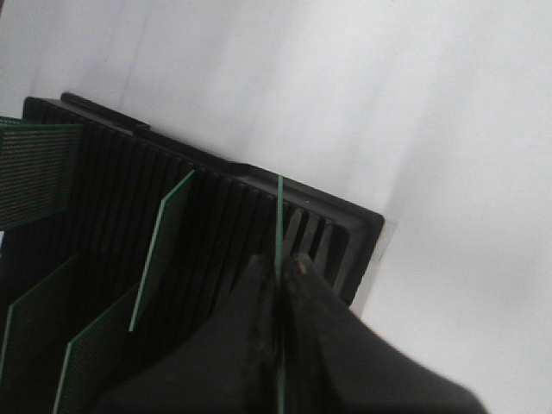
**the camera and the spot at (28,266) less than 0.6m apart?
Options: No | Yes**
Yes

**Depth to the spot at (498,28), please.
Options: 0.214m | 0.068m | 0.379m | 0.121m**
0.214m

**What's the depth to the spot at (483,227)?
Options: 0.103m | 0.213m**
0.213m

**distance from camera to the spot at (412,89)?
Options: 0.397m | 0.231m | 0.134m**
0.231m

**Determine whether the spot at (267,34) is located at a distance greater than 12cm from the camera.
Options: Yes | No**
Yes

